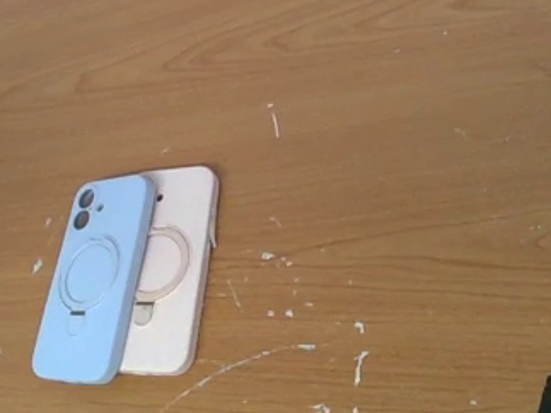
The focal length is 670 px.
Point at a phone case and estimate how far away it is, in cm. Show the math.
Position in the image: (89, 306)
Opposite edges: (71, 381), (121, 177)
Span in pixels = sqrt((121 - 71)**2 + (381 - 177)**2) = 210 px
Real span ~ 15.0 cm
Depth = focal length * real span / span in pixels = 670 * 15.0 / 210 = 47.9 cm
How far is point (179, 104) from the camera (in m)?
0.56
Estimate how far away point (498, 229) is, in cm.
39.7
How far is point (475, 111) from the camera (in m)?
0.44
